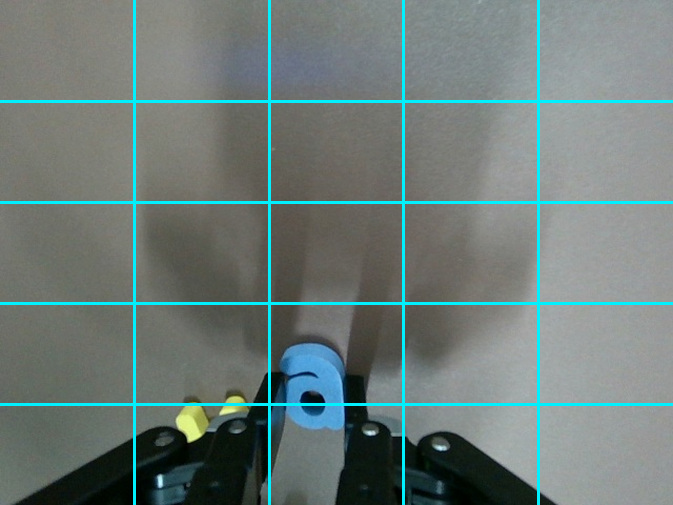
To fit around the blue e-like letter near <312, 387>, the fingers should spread 2 centimeters.
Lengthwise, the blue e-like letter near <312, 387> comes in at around 3 centimeters.
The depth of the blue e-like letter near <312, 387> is 15 centimeters.
